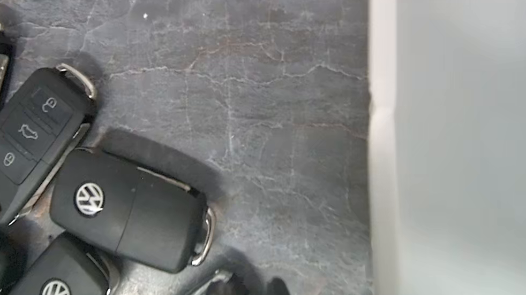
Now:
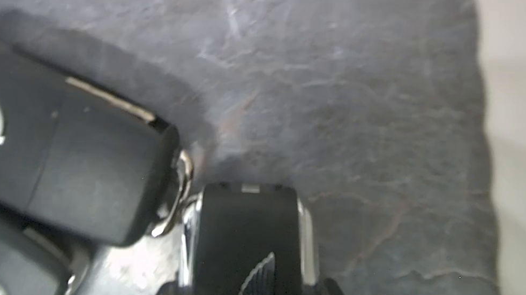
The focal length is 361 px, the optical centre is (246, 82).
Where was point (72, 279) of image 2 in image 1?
[109, 290]
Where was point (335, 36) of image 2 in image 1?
[292, 163]
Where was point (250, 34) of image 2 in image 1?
[240, 152]
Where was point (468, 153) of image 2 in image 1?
[368, 253]
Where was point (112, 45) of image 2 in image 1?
[156, 144]
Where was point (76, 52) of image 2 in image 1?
[133, 145]
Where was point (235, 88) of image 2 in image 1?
[226, 184]
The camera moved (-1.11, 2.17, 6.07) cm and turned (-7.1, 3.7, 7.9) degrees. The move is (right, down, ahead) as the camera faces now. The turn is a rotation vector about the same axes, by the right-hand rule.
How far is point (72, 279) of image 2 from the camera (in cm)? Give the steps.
In image 1: (109, 290)
Lens distortion: small, but non-square pixels can throw off triangulation
Depth ≈ 9.1 cm
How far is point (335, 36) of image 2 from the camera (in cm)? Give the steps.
In image 1: (292, 163)
Lens distortion: small, but non-square pixels can throw off triangulation
Depth ≈ 9.4 cm
